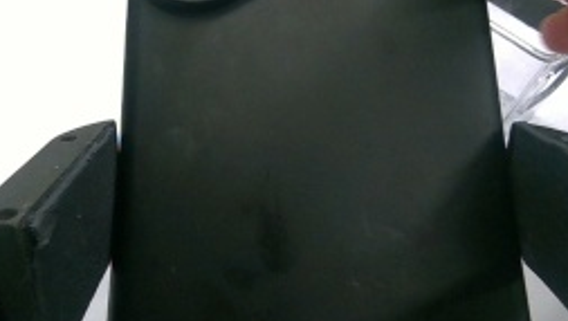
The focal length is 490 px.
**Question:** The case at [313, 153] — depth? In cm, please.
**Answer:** The camera is 9.6 centimetres from the case at [313, 153].

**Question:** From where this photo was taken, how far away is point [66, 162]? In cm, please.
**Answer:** Maybe 8.0 centimetres.

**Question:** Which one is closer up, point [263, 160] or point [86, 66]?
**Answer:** Point [263, 160].

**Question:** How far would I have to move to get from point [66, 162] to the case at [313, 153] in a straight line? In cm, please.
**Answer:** ~4.5 centimetres

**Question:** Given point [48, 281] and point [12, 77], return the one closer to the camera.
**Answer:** I'd say point [48, 281].

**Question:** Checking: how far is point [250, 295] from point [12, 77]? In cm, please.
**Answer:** About 20.6 centimetres.

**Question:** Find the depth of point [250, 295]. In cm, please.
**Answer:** 9.2 centimetres.

